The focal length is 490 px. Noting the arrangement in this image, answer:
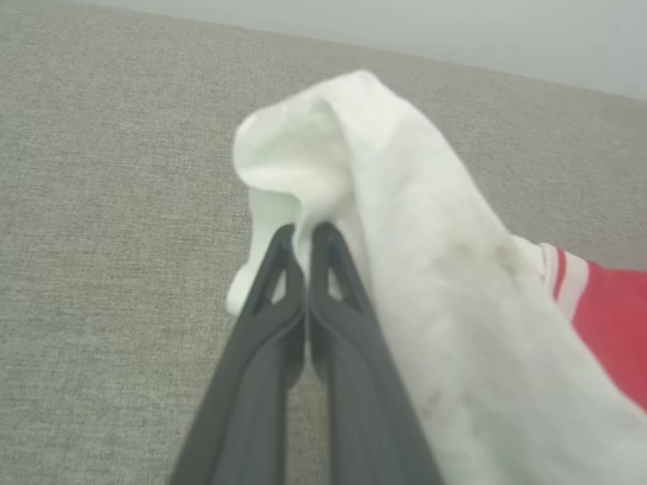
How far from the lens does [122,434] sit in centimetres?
16.6

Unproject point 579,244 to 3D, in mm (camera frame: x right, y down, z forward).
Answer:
(146, 1, 276)

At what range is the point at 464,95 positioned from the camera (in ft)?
1.258

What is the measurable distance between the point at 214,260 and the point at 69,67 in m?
0.184

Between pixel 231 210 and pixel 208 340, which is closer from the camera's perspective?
pixel 208 340

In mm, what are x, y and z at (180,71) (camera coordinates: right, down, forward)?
(-97, -117, 322)

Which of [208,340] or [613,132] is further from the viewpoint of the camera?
[613,132]

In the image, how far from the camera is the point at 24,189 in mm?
220

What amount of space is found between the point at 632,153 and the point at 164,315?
0.366 m

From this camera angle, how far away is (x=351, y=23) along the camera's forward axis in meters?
0.578

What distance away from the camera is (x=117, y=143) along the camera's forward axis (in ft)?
0.831

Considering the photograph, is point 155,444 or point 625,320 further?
point 625,320

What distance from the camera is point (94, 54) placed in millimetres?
319

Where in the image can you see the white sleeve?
[408, 190]

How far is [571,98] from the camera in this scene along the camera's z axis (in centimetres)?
43.4

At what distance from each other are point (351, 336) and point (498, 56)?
2.153ft

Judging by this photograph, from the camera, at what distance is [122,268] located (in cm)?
20.3
